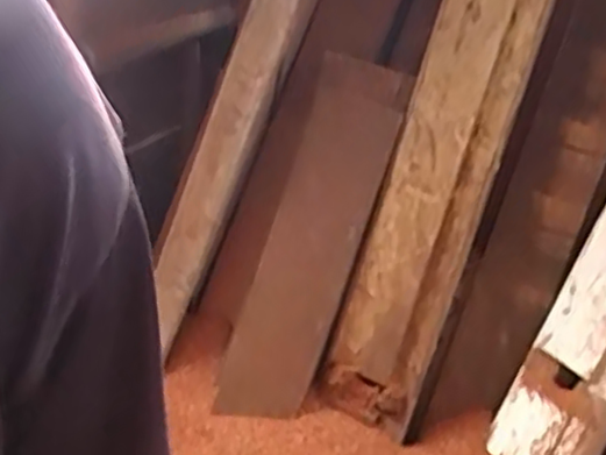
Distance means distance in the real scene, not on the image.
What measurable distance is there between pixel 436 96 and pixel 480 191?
139 millimetres

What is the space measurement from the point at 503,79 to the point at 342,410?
0.50 meters

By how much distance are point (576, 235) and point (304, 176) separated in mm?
382

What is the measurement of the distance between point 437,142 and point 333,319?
288 mm

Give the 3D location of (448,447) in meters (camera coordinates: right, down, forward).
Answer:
(0.199, 0.302, 1.105)

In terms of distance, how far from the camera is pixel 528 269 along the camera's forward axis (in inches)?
41.57

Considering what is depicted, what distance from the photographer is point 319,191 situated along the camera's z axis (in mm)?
1162

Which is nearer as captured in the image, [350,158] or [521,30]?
[521,30]

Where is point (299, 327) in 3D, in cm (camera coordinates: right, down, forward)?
(-0.5, 14.4, 115.3)

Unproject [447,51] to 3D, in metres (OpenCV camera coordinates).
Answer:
(0.188, -0.230, 1.052)

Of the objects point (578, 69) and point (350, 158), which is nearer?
point (578, 69)

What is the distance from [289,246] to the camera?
1.17 m

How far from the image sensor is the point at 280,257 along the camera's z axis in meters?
1.17

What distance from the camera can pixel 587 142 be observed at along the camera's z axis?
1.03 m

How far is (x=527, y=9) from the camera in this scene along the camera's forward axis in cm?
101.1

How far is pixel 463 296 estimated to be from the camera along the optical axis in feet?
3.58

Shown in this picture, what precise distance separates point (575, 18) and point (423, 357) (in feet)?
1.61

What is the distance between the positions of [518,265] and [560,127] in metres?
0.18

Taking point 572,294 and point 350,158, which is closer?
point 572,294

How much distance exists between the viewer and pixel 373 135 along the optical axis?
1.12 meters

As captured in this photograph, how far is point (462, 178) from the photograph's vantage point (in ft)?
3.51
